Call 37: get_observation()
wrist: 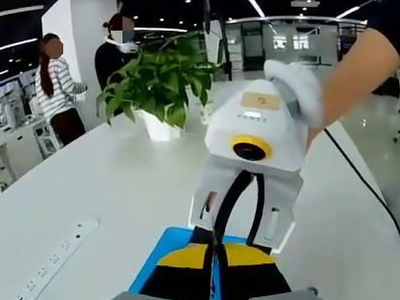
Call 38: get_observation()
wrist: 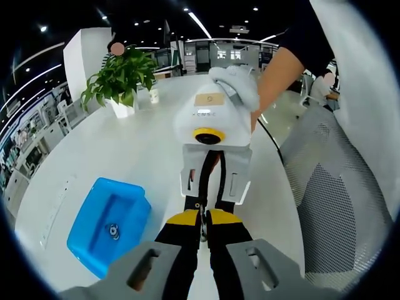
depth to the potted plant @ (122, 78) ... 363 millimetres
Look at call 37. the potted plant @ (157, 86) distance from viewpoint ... 581 millimetres
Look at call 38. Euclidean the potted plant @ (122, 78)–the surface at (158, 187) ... 412 millimetres
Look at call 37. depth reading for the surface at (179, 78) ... 591 millimetres
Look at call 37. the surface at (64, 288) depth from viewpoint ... 233 millimetres
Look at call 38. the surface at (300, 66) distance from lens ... 146 millimetres
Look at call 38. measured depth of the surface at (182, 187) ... 159 millimetres
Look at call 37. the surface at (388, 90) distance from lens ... 3186 millimetres
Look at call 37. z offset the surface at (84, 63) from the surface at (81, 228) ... 2215 millimetres
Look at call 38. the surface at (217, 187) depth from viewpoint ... 241 millimetres
